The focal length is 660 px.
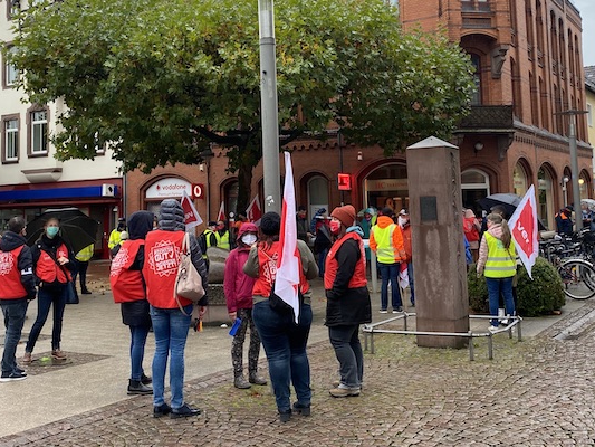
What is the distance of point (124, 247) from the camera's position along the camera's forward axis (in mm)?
6384

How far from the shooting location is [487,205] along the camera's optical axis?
16.1 m

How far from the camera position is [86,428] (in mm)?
5452

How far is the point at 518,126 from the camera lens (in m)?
25.8

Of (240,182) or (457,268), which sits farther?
(240,182)

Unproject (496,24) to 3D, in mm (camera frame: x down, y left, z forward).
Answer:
(-7281, -7251, 24209)

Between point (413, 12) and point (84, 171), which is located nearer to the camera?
point (413, 12)

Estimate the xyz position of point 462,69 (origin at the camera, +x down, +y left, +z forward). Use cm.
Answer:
(-449, -483, 1936)

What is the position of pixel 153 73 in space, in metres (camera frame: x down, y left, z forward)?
(-3.40, 3.26, 14.74)

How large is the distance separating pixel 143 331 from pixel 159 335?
0.61m

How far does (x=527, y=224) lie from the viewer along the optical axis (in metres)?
9.75

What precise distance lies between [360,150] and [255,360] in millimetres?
18416

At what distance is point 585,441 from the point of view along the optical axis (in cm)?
486

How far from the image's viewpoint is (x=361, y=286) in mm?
6156

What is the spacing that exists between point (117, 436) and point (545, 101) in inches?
1139

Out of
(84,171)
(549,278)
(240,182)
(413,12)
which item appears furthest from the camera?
(84,171)

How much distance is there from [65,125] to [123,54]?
150 inches

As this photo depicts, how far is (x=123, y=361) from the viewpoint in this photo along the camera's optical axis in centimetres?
822

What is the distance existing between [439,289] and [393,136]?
11.1 meters

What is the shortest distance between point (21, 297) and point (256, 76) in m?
8.09

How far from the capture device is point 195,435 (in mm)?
5234

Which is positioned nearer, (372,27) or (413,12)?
(372,27)

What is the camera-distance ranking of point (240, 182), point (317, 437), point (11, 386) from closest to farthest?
point (317, 437) < point (11, 386) < point (240, 182)
